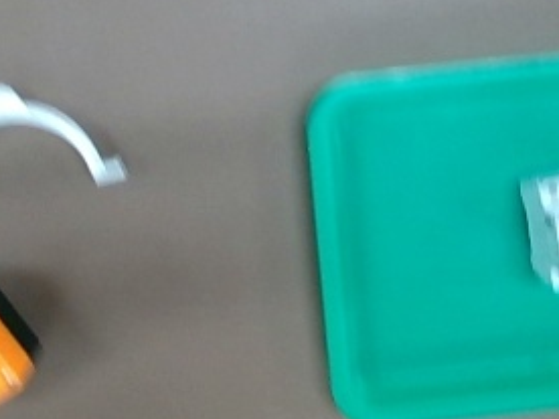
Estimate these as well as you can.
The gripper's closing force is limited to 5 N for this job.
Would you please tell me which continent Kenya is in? Africa
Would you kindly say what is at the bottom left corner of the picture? It is a partly visible orange and black object, though I can't tell exactly what it is.
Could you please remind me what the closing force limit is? The closing force limit is 5 N.
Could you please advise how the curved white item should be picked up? Grip it gently around the middle of its curve, as it looks thin and may bend or slip.
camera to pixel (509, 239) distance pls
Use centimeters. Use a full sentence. The range from the camera to pixel (509, 239) is 59.7 cm.
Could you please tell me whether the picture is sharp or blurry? Somewhat blurry
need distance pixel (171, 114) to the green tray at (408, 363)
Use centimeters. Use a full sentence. The real-world distance between pixel (171, 114) and the green tray at (408, 363) is approximately 26.5 cm.
